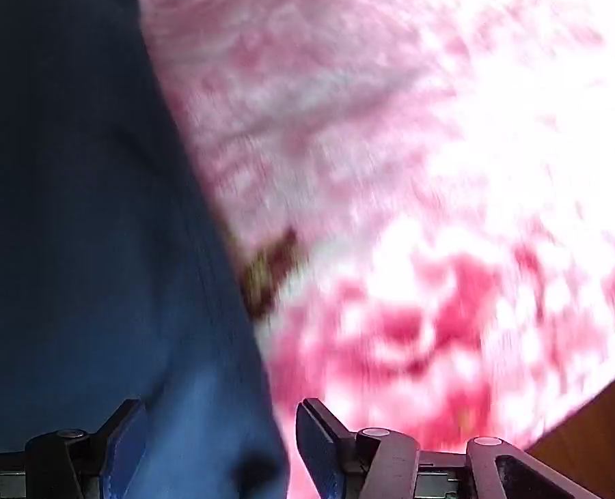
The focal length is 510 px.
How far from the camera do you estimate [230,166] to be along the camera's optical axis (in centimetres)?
24.8

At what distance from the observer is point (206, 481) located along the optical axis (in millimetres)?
183

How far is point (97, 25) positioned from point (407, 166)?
0.23m

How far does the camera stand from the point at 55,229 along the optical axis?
22.8 cm

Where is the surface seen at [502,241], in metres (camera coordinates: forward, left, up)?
(0.216, -0.087, 0.005)

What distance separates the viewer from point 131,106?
10.41 inches

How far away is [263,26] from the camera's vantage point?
0.943ft

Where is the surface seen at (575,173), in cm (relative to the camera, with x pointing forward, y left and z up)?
(22.4, -13.3, 3.9)

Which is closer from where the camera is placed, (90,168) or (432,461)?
(432,461)

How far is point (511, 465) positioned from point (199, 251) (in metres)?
0.17

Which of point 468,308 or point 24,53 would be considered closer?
point 468,308

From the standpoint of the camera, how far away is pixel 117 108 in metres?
0.26

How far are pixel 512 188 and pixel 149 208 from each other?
0.17 metres

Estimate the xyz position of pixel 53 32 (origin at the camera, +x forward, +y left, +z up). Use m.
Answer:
(0.297, 0.167, 0.154)

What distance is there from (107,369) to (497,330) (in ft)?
0.54

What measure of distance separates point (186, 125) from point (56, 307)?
0.384 ft

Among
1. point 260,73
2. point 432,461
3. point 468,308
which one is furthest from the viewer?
point 260,73

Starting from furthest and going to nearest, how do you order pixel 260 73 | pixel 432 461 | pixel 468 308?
pixel 260 73 > pixel 468 308 > pixel 432 461

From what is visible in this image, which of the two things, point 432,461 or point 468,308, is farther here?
point 468,308

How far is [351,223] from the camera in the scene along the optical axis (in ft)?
0.74

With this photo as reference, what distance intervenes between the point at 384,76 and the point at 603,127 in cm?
12.1

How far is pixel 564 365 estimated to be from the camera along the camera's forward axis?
19.4 cm

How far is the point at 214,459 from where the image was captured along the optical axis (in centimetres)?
18.7
